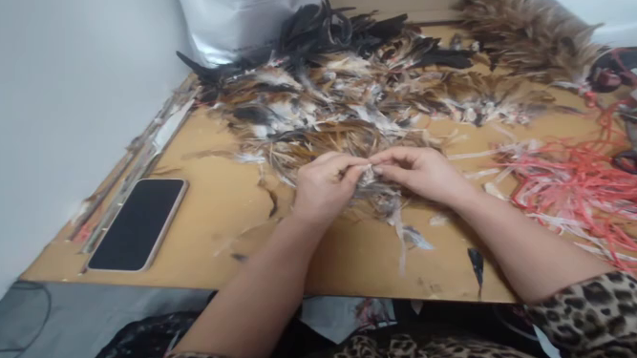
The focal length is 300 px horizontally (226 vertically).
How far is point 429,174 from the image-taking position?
1.062 ft

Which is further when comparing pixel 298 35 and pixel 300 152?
pixel 298 35

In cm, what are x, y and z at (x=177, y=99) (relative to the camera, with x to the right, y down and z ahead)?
(-28.1, -21.5, 59.6)

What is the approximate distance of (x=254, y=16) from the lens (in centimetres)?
50.9

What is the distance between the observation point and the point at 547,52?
0.47 meters

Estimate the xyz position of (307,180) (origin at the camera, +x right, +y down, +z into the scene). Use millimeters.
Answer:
(-11, 0, 330)

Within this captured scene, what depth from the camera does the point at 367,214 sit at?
39.1 cm

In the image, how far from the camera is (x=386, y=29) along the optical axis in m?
0.60

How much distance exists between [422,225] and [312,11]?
542 mm

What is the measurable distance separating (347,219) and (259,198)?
0.431 ft

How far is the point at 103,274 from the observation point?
40.0 cm

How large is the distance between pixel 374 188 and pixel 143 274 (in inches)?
12.30

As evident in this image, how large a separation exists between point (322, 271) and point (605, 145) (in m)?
0.45

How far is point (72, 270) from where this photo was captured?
408mm

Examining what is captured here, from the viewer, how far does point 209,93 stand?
0.58 metres

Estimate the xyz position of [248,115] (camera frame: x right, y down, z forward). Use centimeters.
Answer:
(-11.1, -13.5, 47.1)

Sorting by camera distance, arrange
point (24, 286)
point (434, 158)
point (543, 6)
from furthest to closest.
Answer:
point (24, 286) > point (543, 6) > point (434, 158)

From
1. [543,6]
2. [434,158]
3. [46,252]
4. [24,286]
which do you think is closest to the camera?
[434,158]

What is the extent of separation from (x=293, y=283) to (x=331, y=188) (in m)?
0.13

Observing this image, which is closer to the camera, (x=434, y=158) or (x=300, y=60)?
(x=434, y=158)

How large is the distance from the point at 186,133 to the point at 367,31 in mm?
459

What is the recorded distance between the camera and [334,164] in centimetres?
32.9
